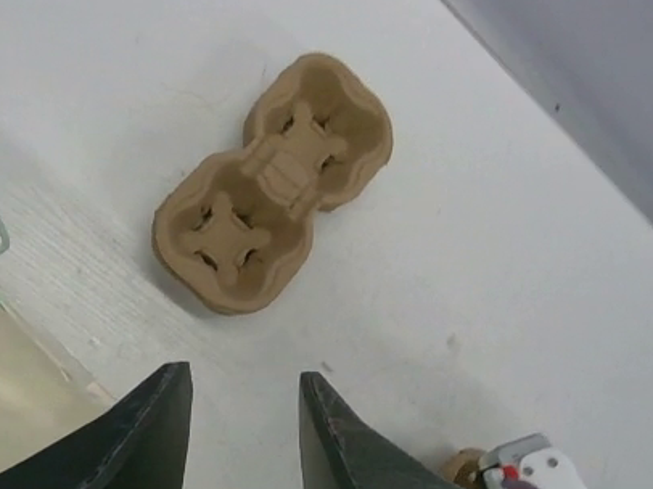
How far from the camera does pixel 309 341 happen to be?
535 millimetres

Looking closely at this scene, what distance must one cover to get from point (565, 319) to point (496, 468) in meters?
0.307

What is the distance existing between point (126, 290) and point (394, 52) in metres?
0.332

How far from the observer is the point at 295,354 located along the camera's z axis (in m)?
0.528

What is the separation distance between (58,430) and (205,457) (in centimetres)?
11.5

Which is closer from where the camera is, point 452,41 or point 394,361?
point 394,361

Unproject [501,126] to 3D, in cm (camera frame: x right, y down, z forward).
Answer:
(16.9, -11.4, 65.4)

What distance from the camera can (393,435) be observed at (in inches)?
21.79

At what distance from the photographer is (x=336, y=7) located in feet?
1.953

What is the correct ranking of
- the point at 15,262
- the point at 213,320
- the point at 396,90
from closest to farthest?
the point at 15,262, the point at 213,320, the point at 396,90

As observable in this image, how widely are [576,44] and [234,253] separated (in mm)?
391

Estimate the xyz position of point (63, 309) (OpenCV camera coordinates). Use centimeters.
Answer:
(-19.8, 4.8, 45.7)

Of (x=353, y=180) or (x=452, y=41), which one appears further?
(x=452, y=41)

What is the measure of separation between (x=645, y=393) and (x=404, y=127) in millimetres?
379

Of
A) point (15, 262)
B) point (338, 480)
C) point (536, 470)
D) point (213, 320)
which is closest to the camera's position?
point (338, 480)

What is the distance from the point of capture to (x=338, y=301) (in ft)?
1.810

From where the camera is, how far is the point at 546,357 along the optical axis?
0.634 metres

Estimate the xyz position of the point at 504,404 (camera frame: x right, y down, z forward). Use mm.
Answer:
(168, 152, 606)

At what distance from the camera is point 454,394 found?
1.921 feet

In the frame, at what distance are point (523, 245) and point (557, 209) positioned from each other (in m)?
0.058

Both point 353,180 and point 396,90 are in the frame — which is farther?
point 396,90

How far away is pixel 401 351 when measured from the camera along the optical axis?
570 millimetres

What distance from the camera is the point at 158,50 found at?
1.703 ft
